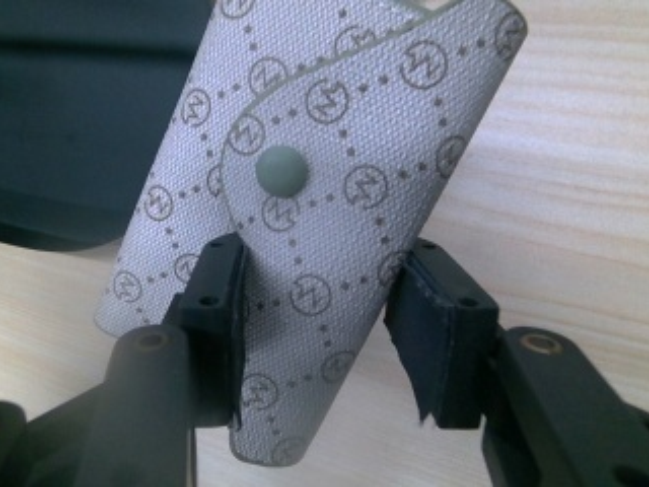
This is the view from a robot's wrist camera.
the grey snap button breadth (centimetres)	1.0
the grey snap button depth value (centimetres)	8.6
